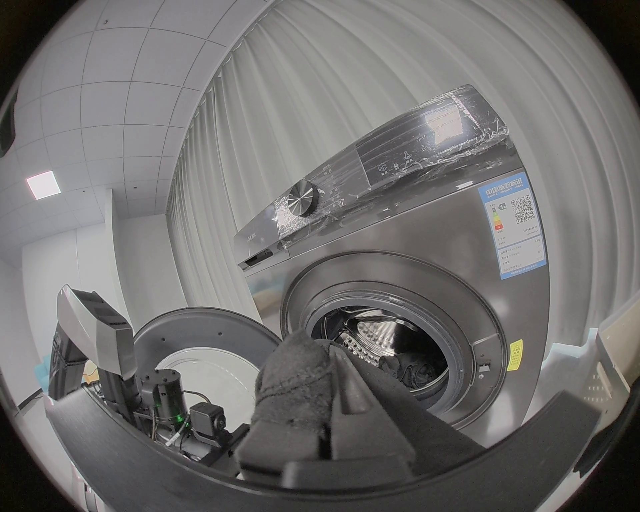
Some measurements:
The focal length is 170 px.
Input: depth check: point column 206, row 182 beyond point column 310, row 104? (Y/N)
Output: Y
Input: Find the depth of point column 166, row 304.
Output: 2559 mm
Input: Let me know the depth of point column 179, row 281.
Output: 2899 mm
